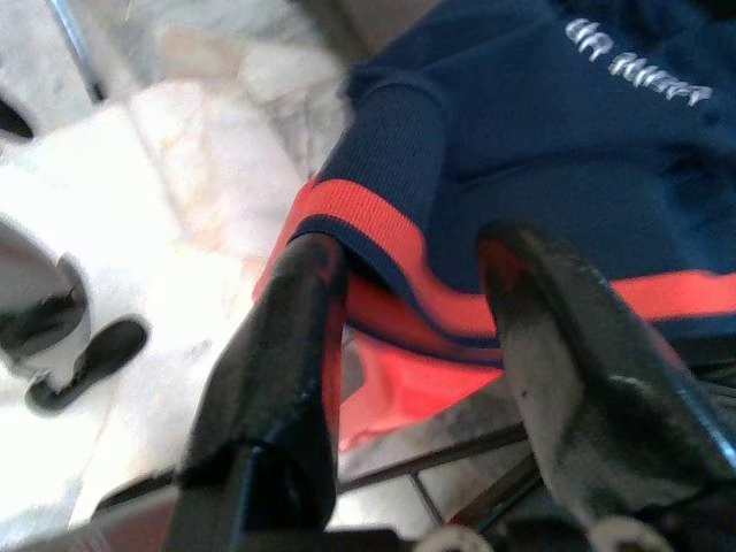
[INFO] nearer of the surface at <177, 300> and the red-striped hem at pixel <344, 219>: red-striped hem at pixel <344, 219>
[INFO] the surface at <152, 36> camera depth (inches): 34
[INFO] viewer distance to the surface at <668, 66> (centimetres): 20
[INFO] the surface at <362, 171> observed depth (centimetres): 11
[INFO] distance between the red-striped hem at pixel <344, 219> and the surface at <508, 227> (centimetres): 3
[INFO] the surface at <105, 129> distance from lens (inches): 31
